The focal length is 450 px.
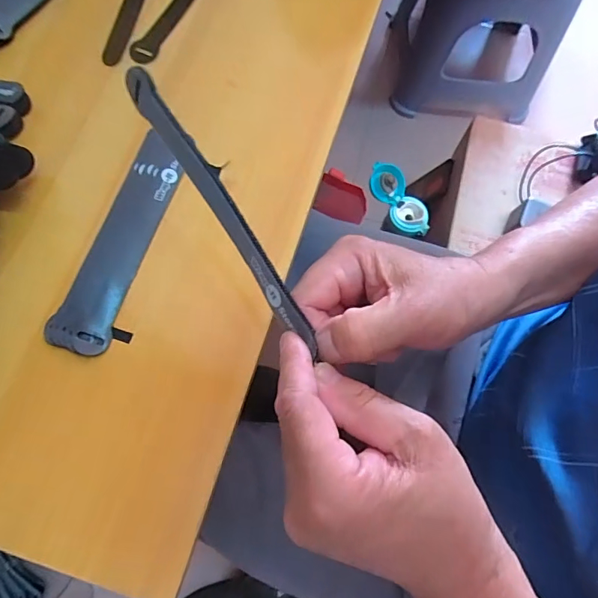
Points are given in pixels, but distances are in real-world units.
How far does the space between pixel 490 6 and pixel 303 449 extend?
2.920ft

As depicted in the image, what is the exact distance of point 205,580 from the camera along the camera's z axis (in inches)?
29.03

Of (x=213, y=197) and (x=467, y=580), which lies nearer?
(x=467, y=580)

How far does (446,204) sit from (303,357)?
62.6 centimetres

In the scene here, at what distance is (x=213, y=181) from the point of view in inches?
9.83

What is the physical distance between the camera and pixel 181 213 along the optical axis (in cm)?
37.3

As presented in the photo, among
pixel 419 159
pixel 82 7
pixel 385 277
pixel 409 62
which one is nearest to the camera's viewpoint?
pixel 385 277

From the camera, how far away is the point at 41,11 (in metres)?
0.43

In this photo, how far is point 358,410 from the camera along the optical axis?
210 millimetres

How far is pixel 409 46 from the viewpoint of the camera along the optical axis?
0.95 meters

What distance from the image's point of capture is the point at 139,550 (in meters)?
0.30

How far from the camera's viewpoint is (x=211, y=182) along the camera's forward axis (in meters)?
0.25

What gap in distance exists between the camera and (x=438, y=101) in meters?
0.97

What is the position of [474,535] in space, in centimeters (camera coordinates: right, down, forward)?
(7.5, 10.1, 19.3)

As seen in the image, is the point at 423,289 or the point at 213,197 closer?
the point at 423,289

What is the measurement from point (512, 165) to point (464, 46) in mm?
565

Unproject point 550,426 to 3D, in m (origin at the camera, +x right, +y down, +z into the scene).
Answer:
(0.150, 0.076, 0.268)

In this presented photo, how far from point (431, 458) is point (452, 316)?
72mm

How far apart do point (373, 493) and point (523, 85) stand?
100.3cm

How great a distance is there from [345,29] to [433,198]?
30.3cm

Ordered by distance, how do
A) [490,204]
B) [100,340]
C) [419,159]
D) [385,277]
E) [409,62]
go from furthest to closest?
[419,159], [409,62], [490,204], [100,340], [385,277]

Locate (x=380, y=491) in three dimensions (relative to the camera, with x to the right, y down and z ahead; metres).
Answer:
(0.034, 0.079, 0.186)

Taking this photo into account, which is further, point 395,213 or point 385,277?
point 395,213
